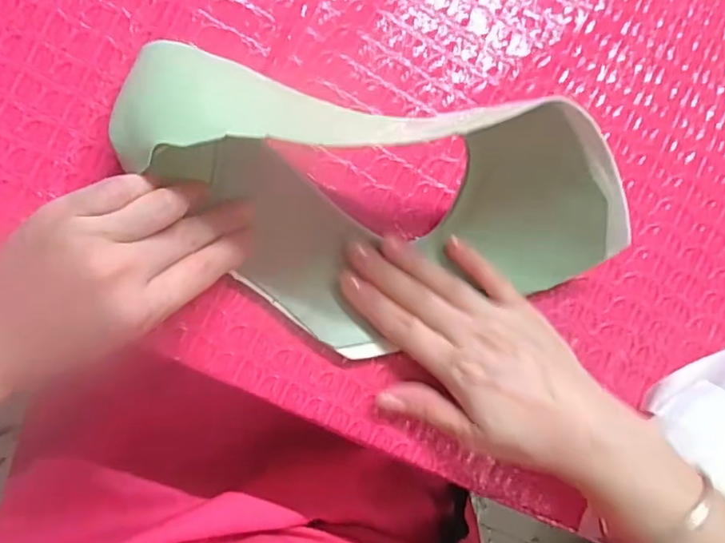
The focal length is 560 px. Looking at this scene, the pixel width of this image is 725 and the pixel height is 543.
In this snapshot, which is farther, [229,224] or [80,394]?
[80,394]

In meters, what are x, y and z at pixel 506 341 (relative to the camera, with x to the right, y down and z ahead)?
(0.072, 0.035, 0.286)

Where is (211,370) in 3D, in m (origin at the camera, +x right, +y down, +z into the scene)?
(-0.078, 0.051, 0.279)

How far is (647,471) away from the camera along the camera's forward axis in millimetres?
274

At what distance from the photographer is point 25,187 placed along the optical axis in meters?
0.257

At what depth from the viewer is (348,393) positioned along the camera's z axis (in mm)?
295

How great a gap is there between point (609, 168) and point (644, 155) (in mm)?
80

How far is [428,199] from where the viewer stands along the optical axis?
308 mm

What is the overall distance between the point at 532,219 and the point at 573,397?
90 mm

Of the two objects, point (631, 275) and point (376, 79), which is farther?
point (631, 275)

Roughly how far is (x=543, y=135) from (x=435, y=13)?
0.101 m

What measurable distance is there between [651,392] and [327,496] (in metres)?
0.223

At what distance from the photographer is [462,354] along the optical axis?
28.3cm

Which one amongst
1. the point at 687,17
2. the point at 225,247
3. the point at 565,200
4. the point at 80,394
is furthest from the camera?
the point at 80,394

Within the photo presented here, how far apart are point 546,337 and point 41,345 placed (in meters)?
0.240

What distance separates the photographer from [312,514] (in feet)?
1.281

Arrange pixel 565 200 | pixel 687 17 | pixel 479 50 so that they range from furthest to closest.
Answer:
pixel 687 17 > pixel 479 50 > pixel 565 200

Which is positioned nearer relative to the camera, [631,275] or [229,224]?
[229,224]

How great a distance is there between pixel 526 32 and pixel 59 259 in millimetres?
273

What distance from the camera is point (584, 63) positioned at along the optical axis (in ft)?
1.087

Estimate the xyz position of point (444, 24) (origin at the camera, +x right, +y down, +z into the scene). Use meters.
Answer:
(0.045, -0.137, 0.313)

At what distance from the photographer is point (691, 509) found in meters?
0.267

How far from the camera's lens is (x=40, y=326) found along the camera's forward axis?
0.706 feet
